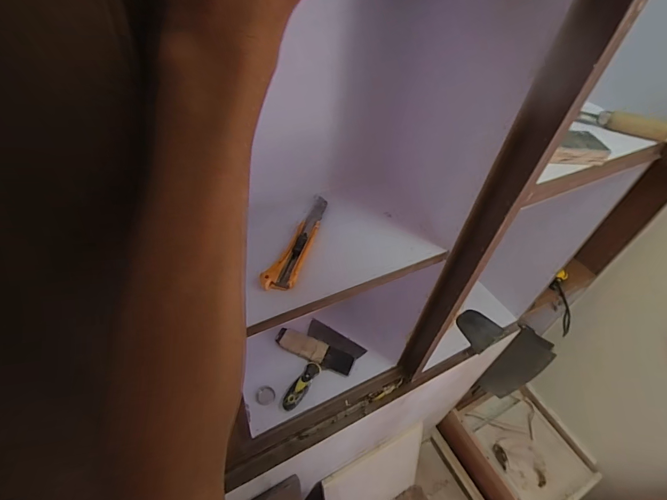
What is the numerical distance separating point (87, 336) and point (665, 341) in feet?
4.191

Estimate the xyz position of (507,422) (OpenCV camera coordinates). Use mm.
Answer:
(646, 640, 1328)

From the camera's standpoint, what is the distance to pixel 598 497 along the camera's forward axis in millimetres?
1212

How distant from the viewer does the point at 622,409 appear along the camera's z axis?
1.083 meters

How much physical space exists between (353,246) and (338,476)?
31.16 inches

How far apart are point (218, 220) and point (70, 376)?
18.3cm

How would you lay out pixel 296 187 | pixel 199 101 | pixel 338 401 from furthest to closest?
pixel 338 401 → pixel 296 187 → pixel 199 101

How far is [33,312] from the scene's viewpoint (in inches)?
7.04

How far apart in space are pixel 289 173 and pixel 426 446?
4.129ft

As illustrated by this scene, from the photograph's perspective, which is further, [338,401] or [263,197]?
[338,401]

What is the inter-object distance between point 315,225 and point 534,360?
0.928 meters

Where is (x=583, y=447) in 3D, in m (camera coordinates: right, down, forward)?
(0.871, 0.689, 1.247)

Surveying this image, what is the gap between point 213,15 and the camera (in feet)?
0.515

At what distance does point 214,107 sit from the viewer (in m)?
0.167

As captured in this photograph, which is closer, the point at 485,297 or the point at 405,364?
the point at 405,364

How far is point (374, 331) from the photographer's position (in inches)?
31.96

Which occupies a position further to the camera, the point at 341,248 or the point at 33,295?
the point at 341,248

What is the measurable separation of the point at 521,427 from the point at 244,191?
59.41 inches

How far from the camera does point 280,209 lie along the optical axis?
51.8 cm

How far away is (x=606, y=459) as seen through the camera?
117.9cm

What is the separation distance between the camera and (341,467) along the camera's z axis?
39.70 inches

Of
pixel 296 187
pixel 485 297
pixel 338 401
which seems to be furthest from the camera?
pixel 485 297

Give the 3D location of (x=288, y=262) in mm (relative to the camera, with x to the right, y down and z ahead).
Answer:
(-59, 17, 473)
